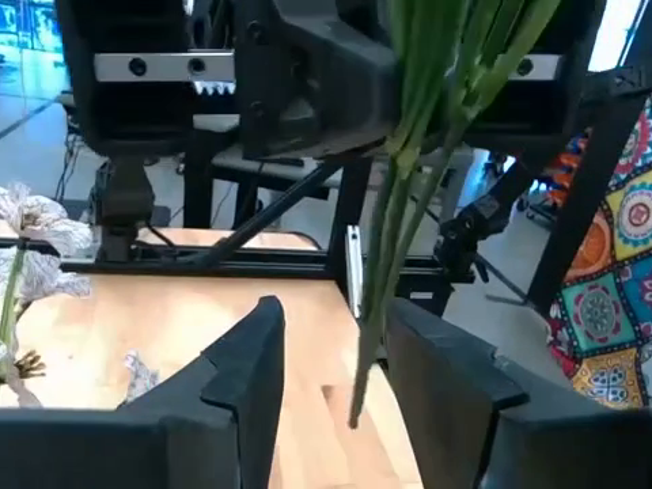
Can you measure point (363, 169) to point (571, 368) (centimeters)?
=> about 199.5 centimeters
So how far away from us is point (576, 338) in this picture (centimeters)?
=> about 217.3 centimeters
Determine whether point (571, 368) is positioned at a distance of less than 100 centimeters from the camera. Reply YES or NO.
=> NO
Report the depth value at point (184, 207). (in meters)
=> about 1.096 meters
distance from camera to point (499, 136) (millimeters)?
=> about 182 millimeters
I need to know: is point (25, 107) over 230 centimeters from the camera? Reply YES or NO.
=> YES
